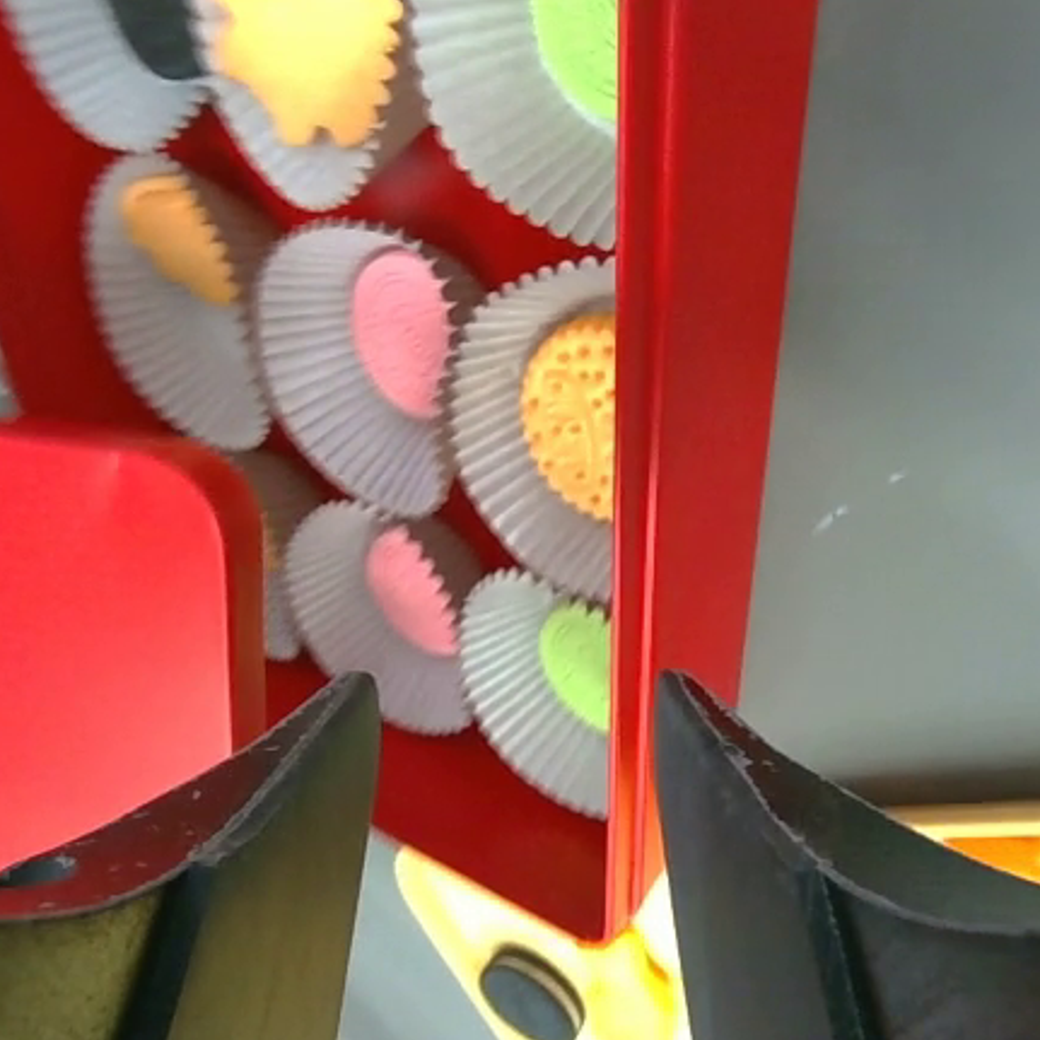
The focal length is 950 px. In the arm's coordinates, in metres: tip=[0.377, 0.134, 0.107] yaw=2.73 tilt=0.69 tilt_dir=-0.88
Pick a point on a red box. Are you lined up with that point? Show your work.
Red box: at (713, 47)
Spot straight below the gripper: (702, 523)
Gap right in the picture ≈ 0.001 m
Gap up in the picture ≈ 0.087 m
Picture right, in the arm's axes = (cos(yaw), sin(yaw)) = (cos(2.73), sin(2.73)) = (-0.916, 0.400)
Picture up, in the arm's axes = (-sin(yaw), cos(yaw)) = (-0.400, -0.916)
Move = gap right * picture right + gap up * picture up = 0.001 * (-0.916, 0.400) + 0.087 * (-0.400, -0.916) = (-0.036, -0.079) m
Goal = tip + move = (0.377, 0.134) + (-0.036, -0.079) = (0.341, 0.055) m
Length of the move = sqrt((-0.036)^2 + (-0.079)^2) = 0.087 m
Lined up (within 0.02 m)? 0.087 >= 0.02, so no
